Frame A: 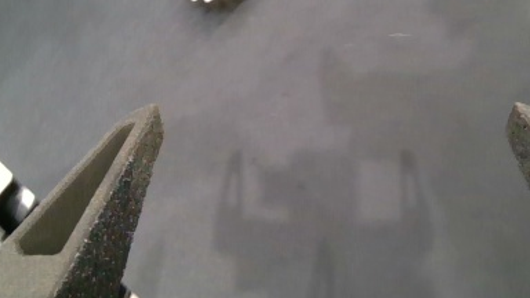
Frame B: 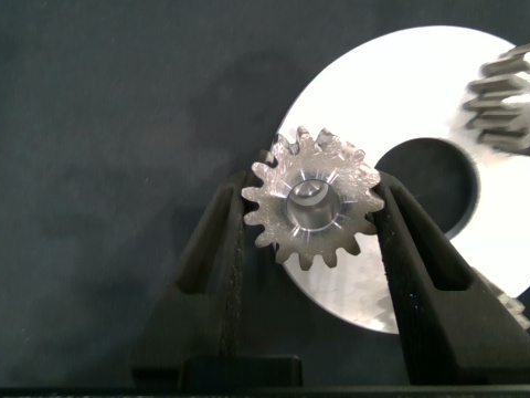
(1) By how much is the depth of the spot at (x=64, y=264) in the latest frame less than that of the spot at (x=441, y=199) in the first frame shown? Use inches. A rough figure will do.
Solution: 3
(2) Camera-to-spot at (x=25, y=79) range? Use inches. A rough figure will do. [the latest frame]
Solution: 6
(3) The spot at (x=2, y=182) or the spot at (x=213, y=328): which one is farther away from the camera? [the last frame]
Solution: spot at (x=2, y=182)
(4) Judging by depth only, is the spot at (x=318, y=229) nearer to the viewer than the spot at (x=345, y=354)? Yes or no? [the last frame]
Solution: Yes.
